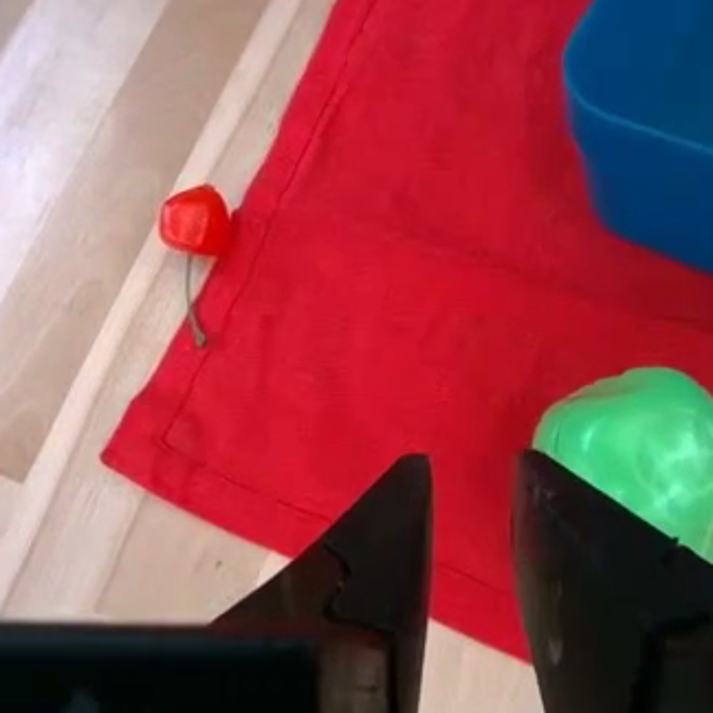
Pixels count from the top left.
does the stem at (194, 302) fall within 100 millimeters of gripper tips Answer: no
